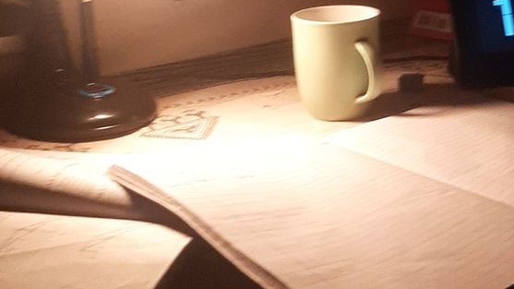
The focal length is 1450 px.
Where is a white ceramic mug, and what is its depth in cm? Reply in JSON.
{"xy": [337, 59], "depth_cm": 130.6}
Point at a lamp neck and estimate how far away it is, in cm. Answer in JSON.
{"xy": [87, 11], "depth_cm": 132.5}
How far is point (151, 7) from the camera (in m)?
1.472
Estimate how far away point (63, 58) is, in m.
1.385
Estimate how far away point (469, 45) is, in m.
1.375
